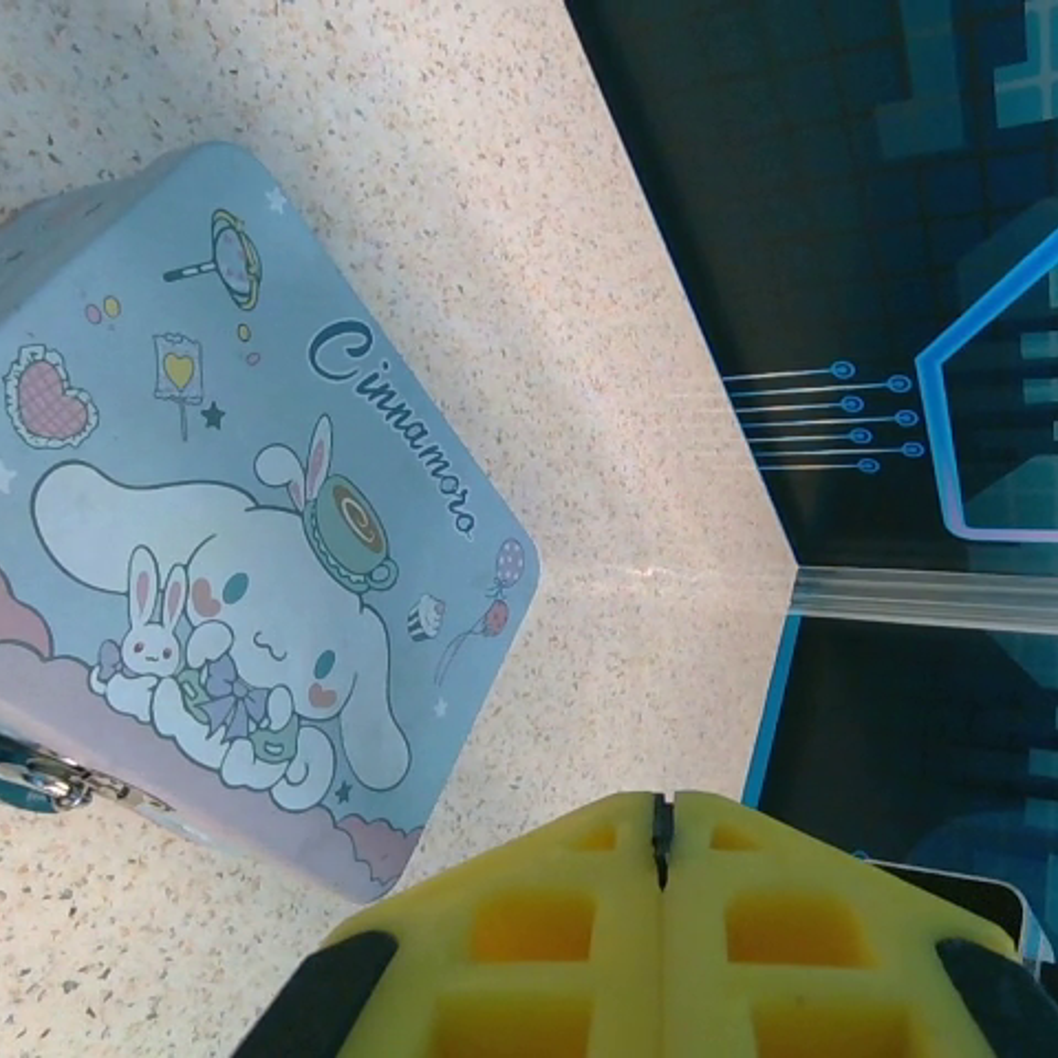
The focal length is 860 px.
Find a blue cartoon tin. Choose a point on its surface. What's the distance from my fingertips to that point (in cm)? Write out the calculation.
Where the fingertips would meet: at (663, 842), depth ≈ 9.3 cm
Blue cartoon tin: at (212, 441), depth ≈ 19.6 cm
Ahead = object depth − fingertip depth = 19.6 − 9.3 = 10.3 cm
Right of the fingertips ≈ -10.2 cm
Down from the fingertips ≈ -5.4 cm
Straight-line distance = √(ahead² + right² + down²) = √(10.3² + (-10.2)² + (-5.4)²) = 15.5 cm
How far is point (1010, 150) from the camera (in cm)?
47.8
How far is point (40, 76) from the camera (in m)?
0.229
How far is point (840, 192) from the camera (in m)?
0.528
